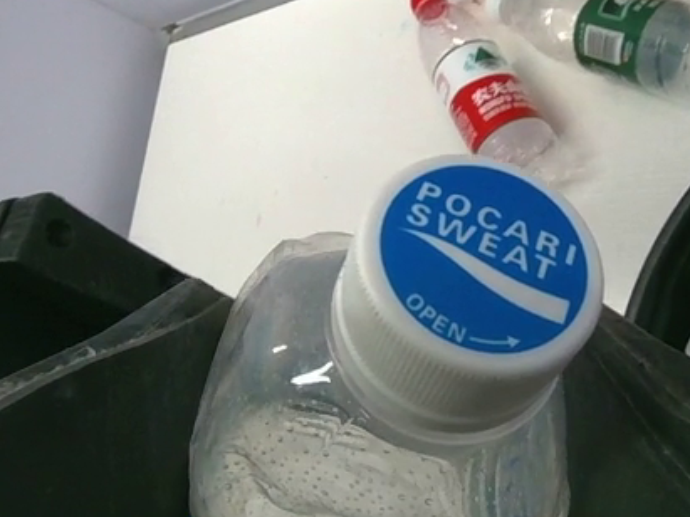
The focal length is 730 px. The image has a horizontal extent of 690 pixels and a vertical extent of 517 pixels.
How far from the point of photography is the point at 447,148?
2.082ft

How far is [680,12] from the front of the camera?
17.55 inches

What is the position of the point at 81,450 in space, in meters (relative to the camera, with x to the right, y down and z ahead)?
(-0.029, 0.021, 0.083)

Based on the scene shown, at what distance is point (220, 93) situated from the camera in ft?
2.96

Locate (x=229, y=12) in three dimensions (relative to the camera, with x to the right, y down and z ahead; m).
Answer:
(-0.151, -0.323, 0.938)

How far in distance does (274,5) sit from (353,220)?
13.32 inches

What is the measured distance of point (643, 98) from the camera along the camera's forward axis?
515mm

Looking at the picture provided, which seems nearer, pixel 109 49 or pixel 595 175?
pixel 595 175

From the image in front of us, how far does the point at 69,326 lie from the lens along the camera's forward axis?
203 mm

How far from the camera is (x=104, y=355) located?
0.10 m

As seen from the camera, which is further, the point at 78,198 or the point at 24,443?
the point at 78,198

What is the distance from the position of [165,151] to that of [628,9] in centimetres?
65.6

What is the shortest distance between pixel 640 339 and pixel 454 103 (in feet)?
1.57

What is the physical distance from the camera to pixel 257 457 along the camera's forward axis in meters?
0.11

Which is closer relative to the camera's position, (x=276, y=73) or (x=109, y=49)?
(x=276, y=73)

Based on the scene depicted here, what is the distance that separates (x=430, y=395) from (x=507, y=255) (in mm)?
19

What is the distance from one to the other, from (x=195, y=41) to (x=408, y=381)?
0.96m

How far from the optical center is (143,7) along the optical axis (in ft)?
3.25

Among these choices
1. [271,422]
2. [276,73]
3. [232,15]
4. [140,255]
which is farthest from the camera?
[232,15]

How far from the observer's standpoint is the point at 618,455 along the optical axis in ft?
0.32

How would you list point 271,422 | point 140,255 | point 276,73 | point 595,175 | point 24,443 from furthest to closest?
1. point 276,73
2. point 595,175
3. point 140,255
4. point 271,422
5. point 24,443

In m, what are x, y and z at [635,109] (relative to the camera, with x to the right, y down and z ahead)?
(0.216, -0.110, 0.517)

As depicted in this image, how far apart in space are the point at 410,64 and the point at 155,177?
427mm
